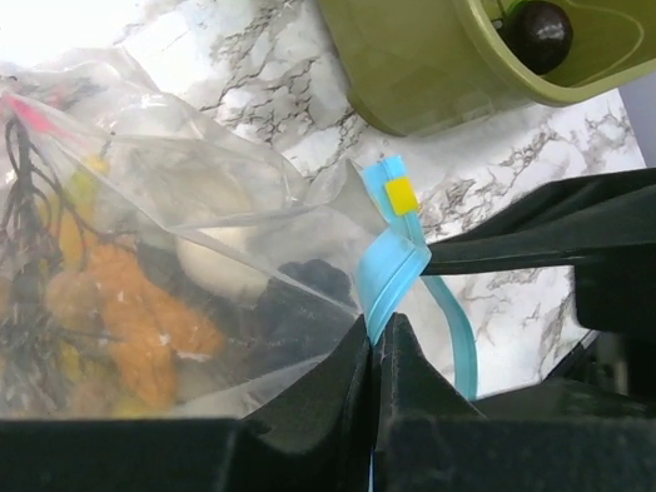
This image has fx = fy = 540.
Operator: Range to pixel (75, 293) (mm)? No need to be exact.
Robot: Around 310 mm
Operator: Estimate the distance that separates pixel (78, 252) and pixel (75, 293). I need it in mm. No need to be exact.
Robot: Around 23 mm
Operator: Let me know whether pixel (130, 356) is farther from the camera than 200 mm.
Robot: Yep
Operator: What distance separates pixel (78, 252) from the camera (mm)? No need to be exact.
Robot: Around 317 mm
Operator: what is distance of pixel (118, 39) to the camera
I need it in mm. No need to be exact.
Robot: Around 359 mm
Operator: I'm checking: pixel (358, 97) further than 200 mm from the camera?
Robot: Yep
